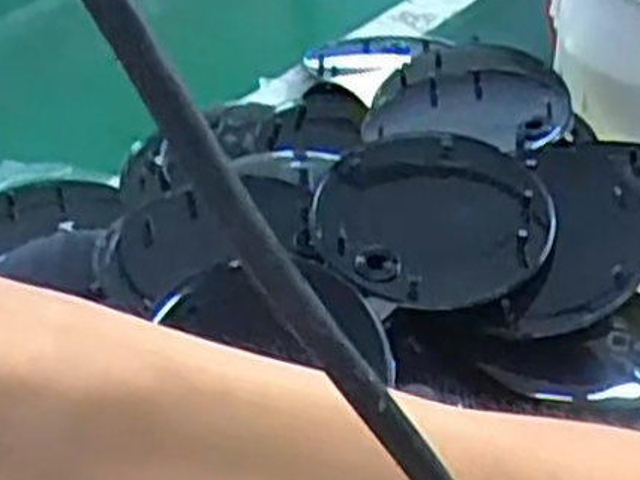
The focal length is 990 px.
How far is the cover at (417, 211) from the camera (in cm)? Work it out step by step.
Edge pixels: (310, 222), (555, 222)
True size: about 10.7 cm
Apparent size = 555 - 310 = 245 px
Depth = focal length * true size / apparent size = 990 * 10.7 / 245 = 43.2 cm
